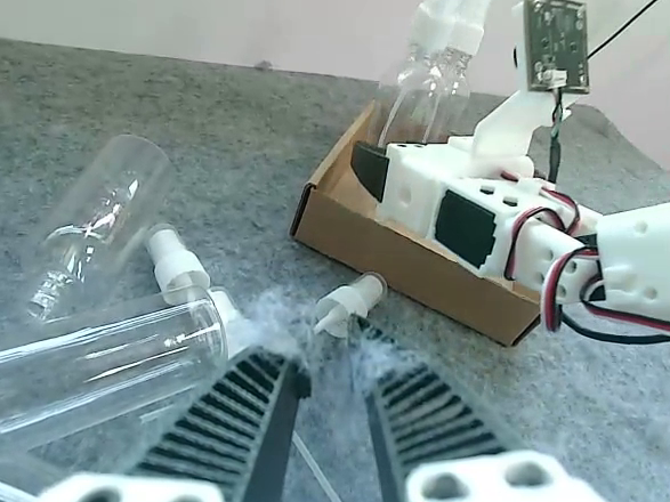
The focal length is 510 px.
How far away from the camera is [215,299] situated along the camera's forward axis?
0.25 m

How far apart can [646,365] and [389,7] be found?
1.239 ft

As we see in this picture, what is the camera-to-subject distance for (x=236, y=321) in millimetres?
248

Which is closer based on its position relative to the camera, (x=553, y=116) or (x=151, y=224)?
(x=553, y=116)

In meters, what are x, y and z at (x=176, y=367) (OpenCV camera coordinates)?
(-0.071, 0.052, 0.231)

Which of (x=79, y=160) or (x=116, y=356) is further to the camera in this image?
(x=79, y=160)

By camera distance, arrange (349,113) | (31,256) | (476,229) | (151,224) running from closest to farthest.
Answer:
(476,229) < (31,256) < (151,224) < (349,113)

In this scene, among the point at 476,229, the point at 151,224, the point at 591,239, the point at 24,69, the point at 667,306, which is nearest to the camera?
the point at 667,306

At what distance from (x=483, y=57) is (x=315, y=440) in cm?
49.9

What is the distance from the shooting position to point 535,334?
1.062 ft

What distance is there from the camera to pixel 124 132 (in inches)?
13.62

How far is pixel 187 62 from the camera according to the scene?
0.44m

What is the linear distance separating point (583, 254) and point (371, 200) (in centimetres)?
20.5

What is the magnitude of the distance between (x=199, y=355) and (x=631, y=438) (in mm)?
237

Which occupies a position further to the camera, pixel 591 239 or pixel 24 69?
pixel 24 69

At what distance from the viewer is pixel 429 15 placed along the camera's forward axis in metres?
0.33

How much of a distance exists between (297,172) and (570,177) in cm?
29.8

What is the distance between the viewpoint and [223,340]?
0.788 feet

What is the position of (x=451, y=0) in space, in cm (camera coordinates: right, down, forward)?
(7.3, -15.6, 32.3)

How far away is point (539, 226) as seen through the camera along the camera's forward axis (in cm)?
20.2

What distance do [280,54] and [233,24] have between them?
5.2 cm

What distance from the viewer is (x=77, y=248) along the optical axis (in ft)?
0.86

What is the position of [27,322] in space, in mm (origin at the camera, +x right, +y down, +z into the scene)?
(-133, 31, 226)
